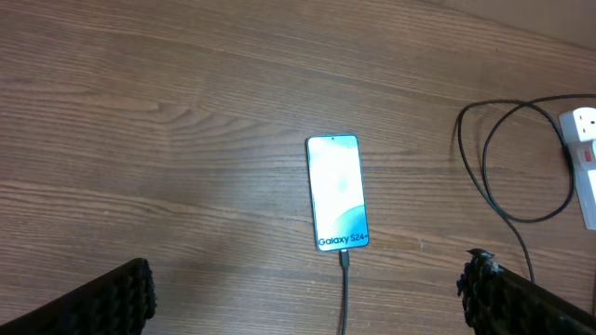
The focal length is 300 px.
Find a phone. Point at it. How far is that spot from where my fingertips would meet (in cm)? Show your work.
Where the fingertips would meet: at (295, 275), depth ~ 9.5 cm
Phone: at (331, 149), depth ~ 42.1 cm
Ahead = object depth - fingertip depth = 42.1 - 9.5 = 32.6 cm
Right of the fingertips ~ 4.7 cm
Down from the fingertips ~ -6.0 cm
Straight-line distance = sqrt(ahead**2 + right**2 + down**2) = sqrt(32.6**2 + 4.7**2 + (-6.0)**2) = 33.5 cm
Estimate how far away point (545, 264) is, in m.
0.483
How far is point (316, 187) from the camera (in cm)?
41.1
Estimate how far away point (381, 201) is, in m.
0.437
